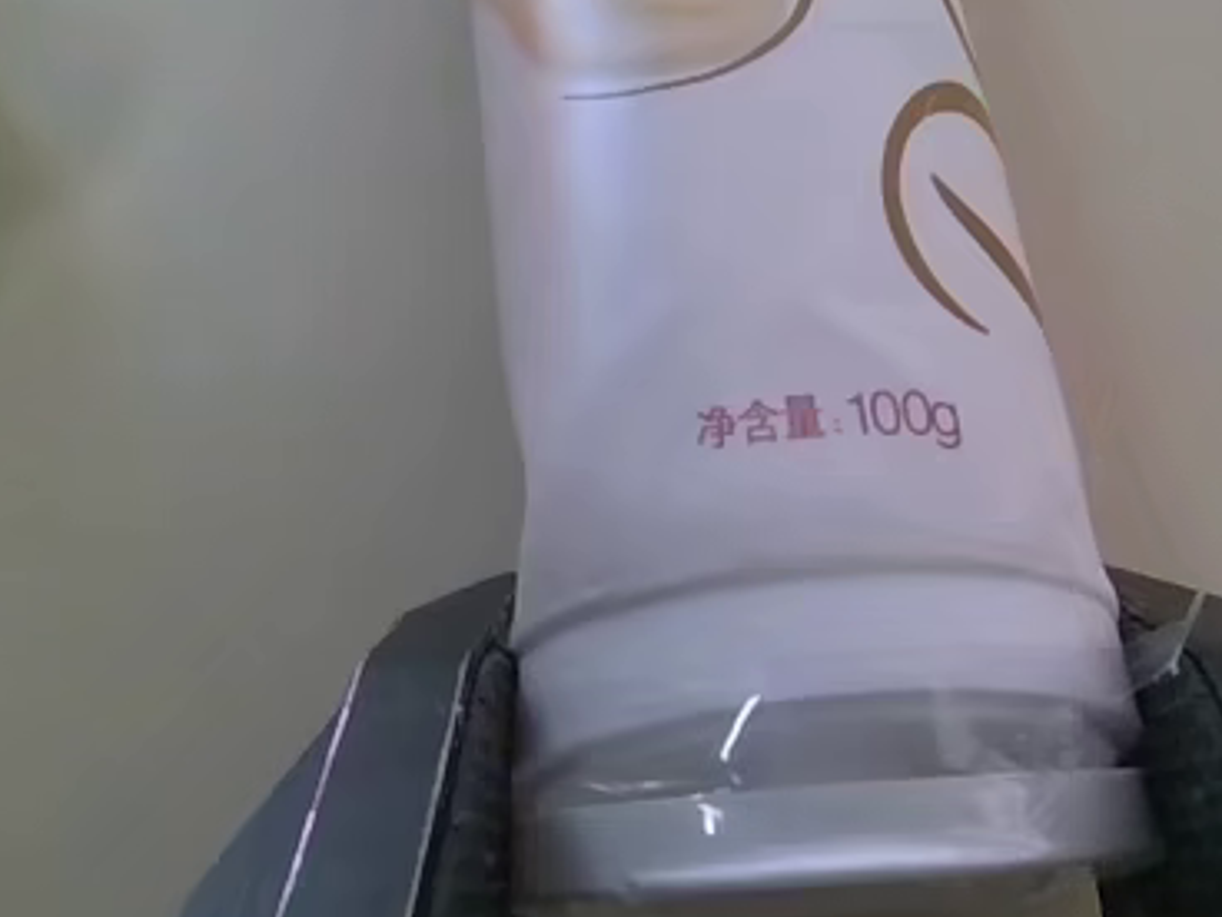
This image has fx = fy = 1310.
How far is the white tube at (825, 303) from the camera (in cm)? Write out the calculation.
Actual size ≈ 3.9 cm
Opposite edges: (502, 323), (1032, 291)
Size in pixels = √((1032 - 502)² + (323 - 291)²) = 531 px
Depth = focal length × actual size / size in pixels = 1310 × 3.9 / 531 = 9.6 cm
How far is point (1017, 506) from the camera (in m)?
0.082
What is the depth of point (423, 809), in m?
0.066
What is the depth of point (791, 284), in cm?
8.8
